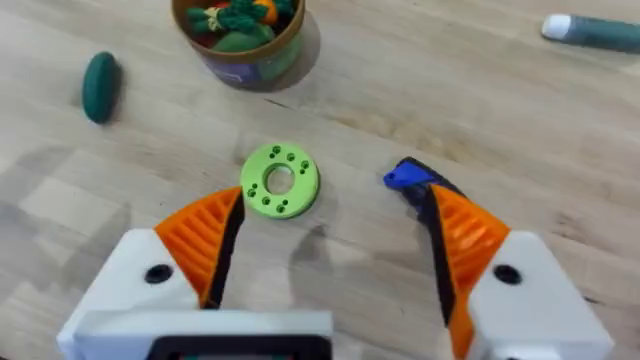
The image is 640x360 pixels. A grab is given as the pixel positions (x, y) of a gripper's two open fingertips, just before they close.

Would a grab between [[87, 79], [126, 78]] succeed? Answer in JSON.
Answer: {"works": true}

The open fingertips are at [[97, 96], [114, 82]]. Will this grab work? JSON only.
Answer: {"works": false, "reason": "too_narrow"}

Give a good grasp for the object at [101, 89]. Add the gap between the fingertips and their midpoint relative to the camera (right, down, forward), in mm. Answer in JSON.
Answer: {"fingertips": [[75, 104], [136, 77]], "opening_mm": 83, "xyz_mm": [-278, -106, 465]}

